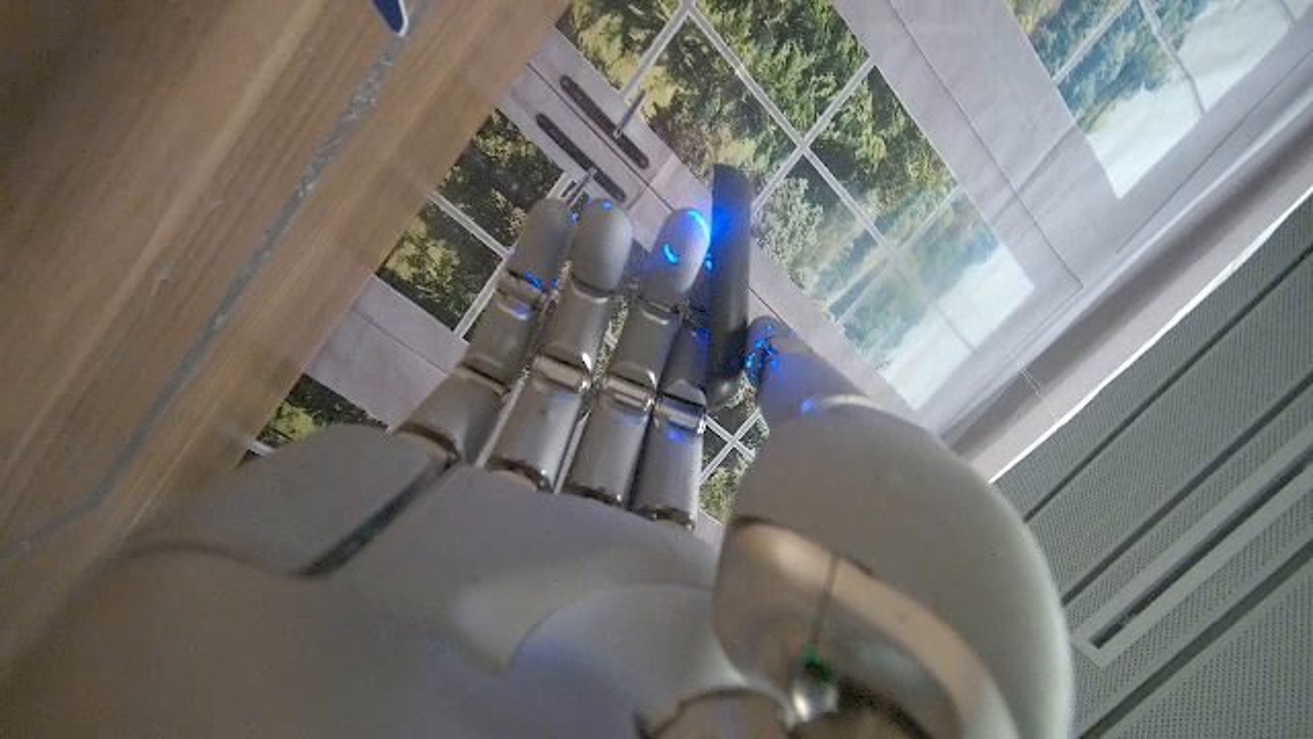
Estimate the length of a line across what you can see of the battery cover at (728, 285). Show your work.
True span ≈ 6.3 cm
Edge pixels: (725, 403), (732, 167)
Span in the image = sqrt((732 - 725)^2 + (403 - 167)^2) = 236 px
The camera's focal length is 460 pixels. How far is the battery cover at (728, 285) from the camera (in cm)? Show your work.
Distance = focal length * true span / span in the image = 460 * 6.3 / 236 = 12.3 cm
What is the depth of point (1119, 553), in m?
1.10
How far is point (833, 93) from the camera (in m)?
0.54
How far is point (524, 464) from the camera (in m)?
0.10
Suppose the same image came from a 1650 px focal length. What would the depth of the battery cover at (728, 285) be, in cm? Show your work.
Distance = focal length * true span / span in the image = 1650 * 6.3 / 236 = 44.0 cm
